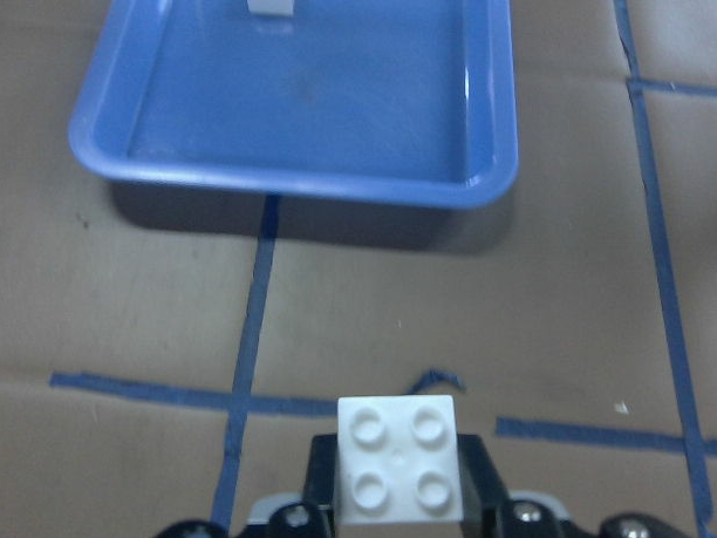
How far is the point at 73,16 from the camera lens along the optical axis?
402 mm

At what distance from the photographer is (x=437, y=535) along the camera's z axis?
26.5cm

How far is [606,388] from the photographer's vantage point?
0.970 ft

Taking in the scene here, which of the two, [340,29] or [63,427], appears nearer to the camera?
[63,427]

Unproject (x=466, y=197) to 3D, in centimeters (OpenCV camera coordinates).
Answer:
(6.0, -4.0, 30.4)

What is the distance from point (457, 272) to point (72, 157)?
255mm

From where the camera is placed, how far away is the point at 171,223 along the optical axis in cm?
33.0

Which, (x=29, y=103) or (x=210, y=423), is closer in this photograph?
(x=210, y=423)

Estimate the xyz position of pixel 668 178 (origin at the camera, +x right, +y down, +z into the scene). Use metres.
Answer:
(0.201, -0.059, 0.354)

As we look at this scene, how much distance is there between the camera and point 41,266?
317 mm

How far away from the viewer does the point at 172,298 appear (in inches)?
12.23

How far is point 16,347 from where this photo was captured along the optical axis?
11.70 inches

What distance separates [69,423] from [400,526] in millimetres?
177

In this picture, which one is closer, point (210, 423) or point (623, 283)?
point (210, 423)

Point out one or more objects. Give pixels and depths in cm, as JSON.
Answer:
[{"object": "tray", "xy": [295, 177], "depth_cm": 30.9}]

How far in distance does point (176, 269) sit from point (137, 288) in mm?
24

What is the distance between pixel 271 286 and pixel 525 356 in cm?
14.9

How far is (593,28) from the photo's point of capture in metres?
0.412
